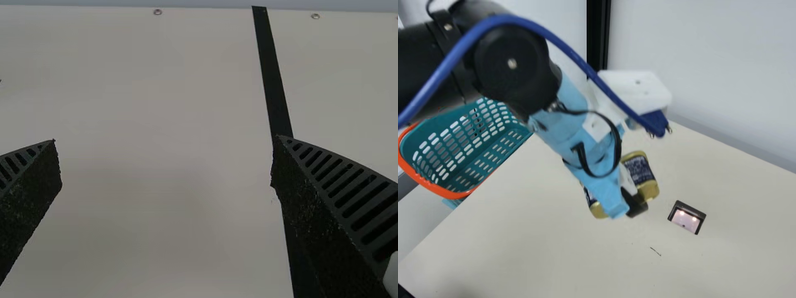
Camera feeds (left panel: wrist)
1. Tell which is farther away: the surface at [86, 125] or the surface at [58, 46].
surface at [58, 46]
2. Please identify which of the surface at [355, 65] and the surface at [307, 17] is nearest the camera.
surface at [355, 65]
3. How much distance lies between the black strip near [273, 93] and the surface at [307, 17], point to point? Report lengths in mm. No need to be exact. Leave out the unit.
203
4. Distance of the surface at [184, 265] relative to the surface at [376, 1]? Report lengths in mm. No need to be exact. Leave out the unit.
579
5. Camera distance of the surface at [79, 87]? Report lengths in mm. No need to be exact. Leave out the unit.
417
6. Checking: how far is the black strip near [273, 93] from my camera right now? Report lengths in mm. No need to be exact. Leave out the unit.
423
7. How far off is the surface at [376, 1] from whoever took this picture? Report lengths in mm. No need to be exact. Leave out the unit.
591
